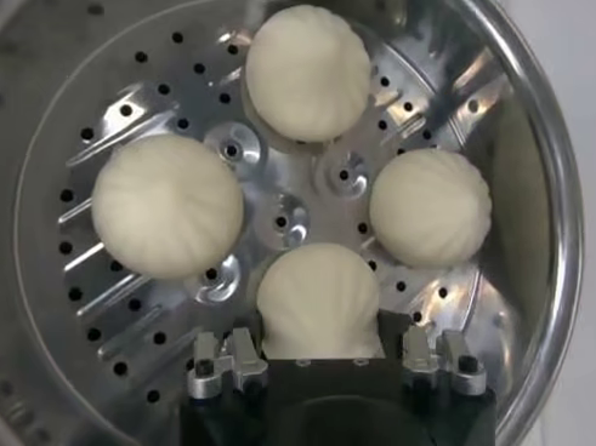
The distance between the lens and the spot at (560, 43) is 14.9 inches.
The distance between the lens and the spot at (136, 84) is 9.2 inches.
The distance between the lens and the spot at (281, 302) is 8.9 inches.
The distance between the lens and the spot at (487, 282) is 10.1 inches.
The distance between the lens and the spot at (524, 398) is 7.4 inches.
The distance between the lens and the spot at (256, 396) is 5.6 inches.
